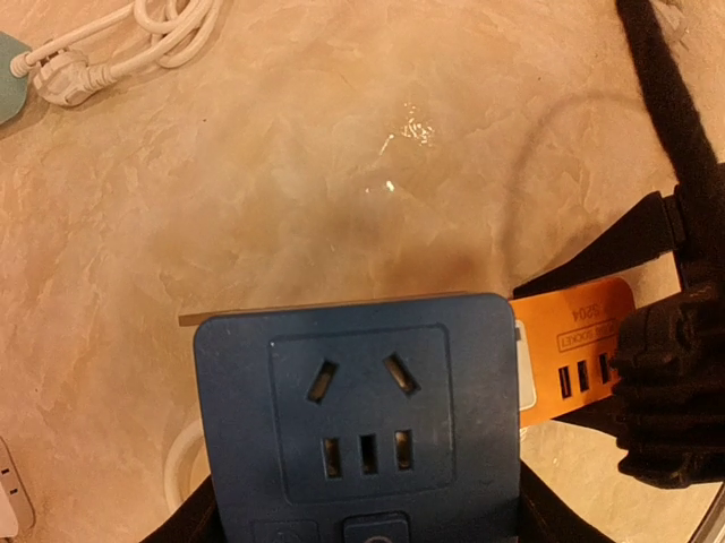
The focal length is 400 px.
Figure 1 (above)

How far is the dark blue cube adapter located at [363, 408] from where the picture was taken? 6.4 centimetres.
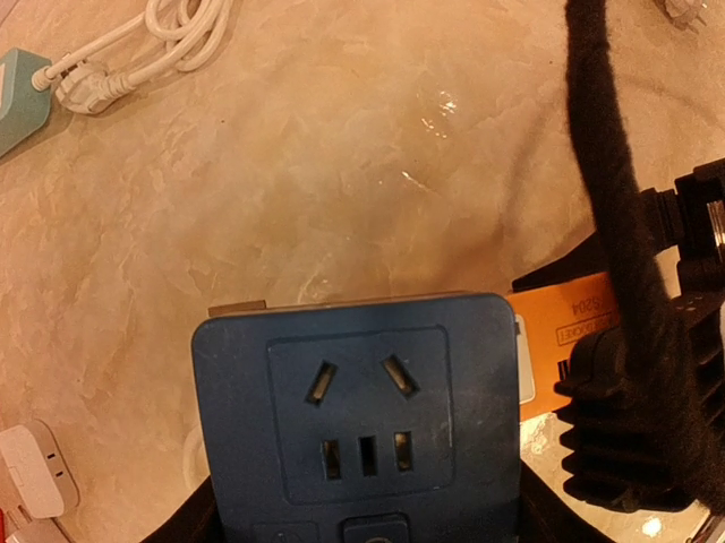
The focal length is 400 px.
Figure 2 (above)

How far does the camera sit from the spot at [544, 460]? 17.6 centimetres.
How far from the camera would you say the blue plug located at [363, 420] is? 6.3 centimetres.
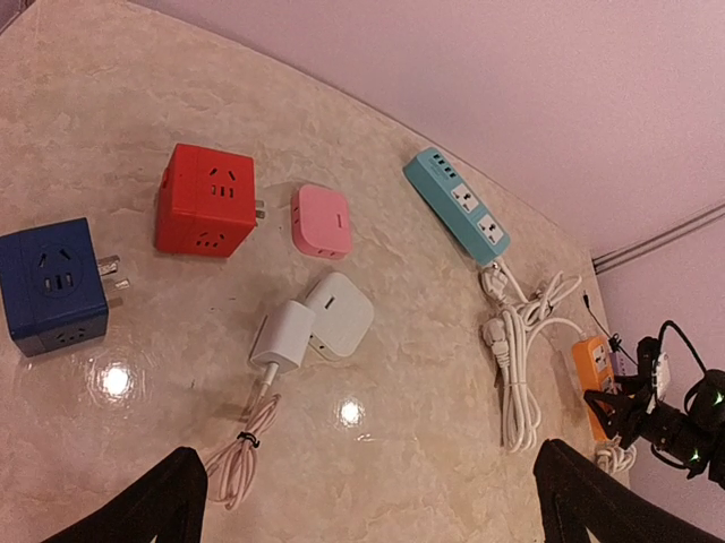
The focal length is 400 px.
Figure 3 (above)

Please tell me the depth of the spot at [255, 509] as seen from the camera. 24.0 centimetres.
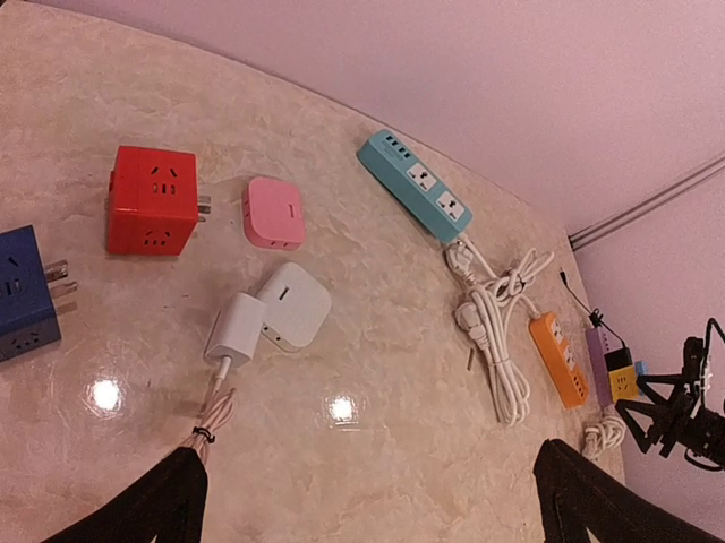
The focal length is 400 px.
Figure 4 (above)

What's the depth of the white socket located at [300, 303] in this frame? 32.6 centimetres.
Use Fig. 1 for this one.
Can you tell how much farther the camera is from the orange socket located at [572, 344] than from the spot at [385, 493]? 7.3 centimetres.
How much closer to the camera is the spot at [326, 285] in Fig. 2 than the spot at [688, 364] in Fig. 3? 47.0 centimetres.
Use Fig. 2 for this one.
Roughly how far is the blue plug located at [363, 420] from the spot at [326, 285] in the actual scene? 12.5 centimetres.
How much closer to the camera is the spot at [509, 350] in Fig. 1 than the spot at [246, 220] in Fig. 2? 12.0 centimetres.
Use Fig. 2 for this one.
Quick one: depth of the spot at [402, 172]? 18.6 centimetres.
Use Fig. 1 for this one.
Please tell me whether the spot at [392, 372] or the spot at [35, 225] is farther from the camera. The spot at [35, 225].
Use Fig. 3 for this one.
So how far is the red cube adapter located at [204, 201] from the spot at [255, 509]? 21.3 centimetres.
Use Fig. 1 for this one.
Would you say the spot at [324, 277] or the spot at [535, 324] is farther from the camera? The spot at [324, 277].
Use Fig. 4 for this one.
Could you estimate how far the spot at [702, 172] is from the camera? 64.9 centimetres.
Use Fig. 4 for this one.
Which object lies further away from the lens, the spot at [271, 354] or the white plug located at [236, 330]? The spot at [271, 354].
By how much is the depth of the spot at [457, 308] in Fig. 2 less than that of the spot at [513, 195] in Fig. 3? 60.9 centimetres.
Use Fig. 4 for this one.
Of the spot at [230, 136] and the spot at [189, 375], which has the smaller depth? The spot at [189, 375].
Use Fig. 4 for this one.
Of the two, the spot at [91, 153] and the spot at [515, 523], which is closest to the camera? The spot at [91, 153].
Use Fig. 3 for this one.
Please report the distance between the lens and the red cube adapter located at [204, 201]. 24.1 centimetres.
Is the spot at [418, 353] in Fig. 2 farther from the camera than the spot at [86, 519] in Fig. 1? Nope.
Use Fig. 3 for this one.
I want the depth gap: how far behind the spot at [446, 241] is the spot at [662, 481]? 12.4 centimetres.
